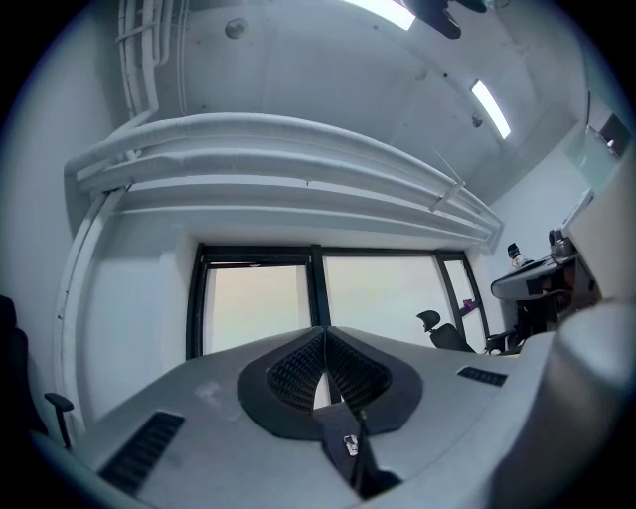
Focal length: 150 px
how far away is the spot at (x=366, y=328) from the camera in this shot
42.4 in or so.
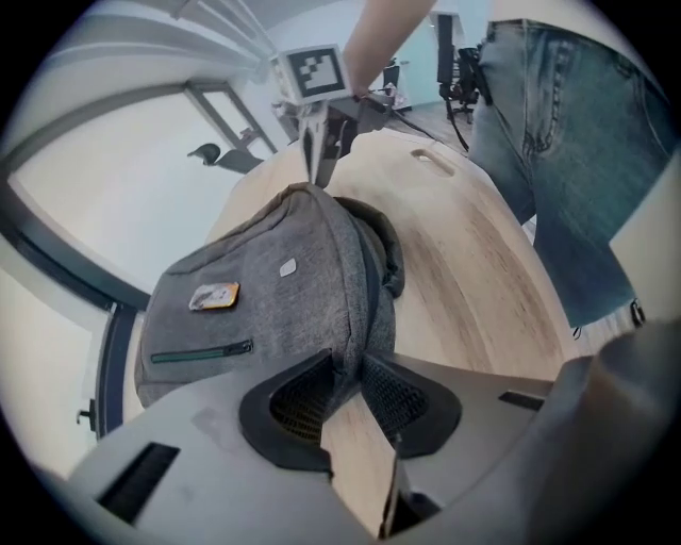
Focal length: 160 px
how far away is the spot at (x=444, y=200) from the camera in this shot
7.0 in or so.
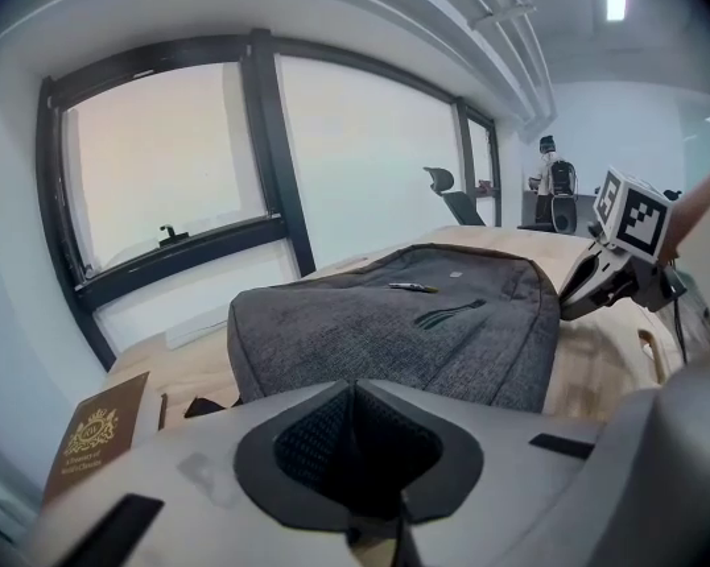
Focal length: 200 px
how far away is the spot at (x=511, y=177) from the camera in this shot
72.9 in or so.
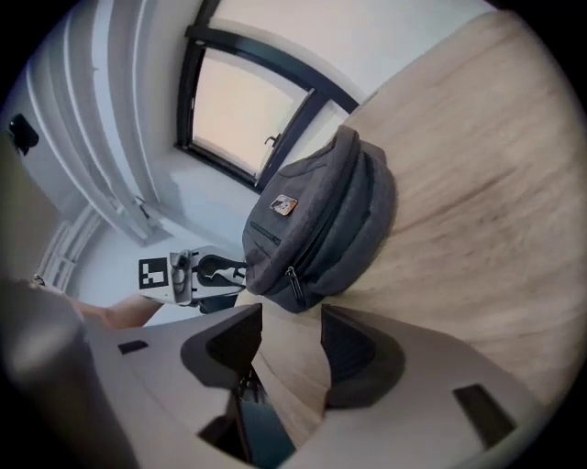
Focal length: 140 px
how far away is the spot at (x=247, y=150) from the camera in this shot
36.6 in or so.
